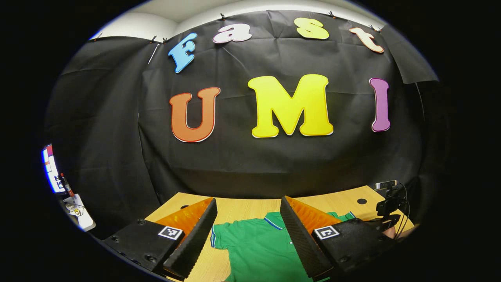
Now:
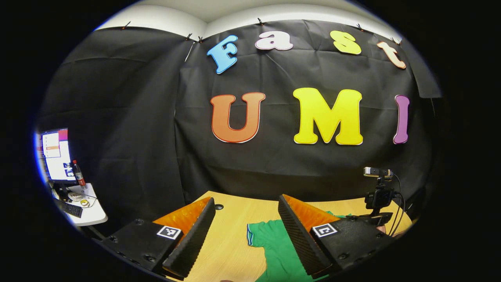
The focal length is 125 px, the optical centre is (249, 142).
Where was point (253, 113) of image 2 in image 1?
[208, 109]
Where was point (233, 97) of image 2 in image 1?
[189, 95]
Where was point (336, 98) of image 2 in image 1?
[298, 84]
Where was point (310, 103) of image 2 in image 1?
[267, 93]
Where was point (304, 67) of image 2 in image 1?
[262, 56]
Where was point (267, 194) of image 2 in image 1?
[234, 193]
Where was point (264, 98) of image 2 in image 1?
[219, 93]
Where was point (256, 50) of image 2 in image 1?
[214, 44]
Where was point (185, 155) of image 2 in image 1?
[152, 158]
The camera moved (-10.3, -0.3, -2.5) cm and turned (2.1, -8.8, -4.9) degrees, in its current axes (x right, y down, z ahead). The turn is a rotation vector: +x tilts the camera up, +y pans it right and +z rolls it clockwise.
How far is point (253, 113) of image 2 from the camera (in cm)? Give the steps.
In image 1: (208, 109)
Lens distortion: too large to triangulate
Estimated depth ≈ 55.5 cm
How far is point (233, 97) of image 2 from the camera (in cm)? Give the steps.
In image 1: (189, 95)
Lens distortion: too large to triangulate
Estimated depth ≈ 57.2 cm
